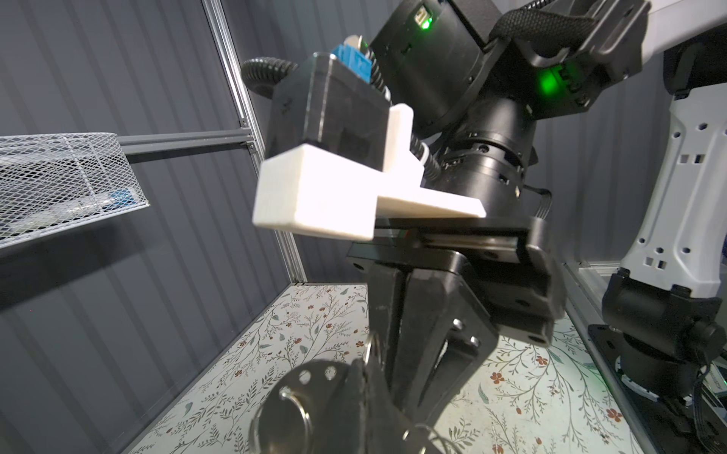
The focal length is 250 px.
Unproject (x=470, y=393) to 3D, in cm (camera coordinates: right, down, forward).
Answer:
(15.9, 23.1, 37.9)

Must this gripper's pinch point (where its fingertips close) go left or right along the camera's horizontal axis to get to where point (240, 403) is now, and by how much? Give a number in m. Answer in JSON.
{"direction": "left", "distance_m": 0.221}

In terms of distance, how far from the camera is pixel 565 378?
367 millimetres

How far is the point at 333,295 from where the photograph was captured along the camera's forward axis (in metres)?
0.72

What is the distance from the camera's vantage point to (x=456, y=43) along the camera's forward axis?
129 mm

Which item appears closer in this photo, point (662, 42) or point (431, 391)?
point (431, 391)

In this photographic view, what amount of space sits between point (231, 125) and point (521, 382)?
835 millimetres

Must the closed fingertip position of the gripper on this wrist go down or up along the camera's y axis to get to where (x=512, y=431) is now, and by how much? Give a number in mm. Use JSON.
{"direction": "down", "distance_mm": 192}

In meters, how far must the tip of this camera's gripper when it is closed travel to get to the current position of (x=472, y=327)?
0.06

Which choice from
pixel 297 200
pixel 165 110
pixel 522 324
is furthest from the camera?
pixel 165 110

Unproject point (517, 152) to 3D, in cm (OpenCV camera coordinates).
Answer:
(8.9, -4.0, 14.7)

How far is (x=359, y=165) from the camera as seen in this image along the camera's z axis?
0.238 ft

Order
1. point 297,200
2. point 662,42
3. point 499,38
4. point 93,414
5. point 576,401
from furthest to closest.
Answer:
1. point 93,414
2. point 576,401
3. point 662,42
4. point 499,38
5. point 297,200

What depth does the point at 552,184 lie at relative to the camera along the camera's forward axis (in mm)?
560

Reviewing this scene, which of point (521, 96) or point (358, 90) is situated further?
point (521, 96)

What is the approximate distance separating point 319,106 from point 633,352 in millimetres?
467

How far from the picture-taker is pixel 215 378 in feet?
1.73

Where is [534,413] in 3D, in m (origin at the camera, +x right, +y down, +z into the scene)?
(0.226, 0.230, 0.337)

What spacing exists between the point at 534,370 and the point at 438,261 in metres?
0.41

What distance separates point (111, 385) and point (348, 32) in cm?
80.2

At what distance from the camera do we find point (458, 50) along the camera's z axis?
130 millimetres

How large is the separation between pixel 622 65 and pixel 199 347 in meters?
0.76

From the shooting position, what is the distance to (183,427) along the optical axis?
1.440ft

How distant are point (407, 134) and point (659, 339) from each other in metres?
0.39

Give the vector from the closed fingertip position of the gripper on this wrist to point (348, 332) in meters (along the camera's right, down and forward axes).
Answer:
(-0.033, 0.166, 0.470)

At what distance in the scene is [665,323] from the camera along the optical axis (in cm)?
26.8

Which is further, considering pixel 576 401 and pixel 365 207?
pixel 576 401
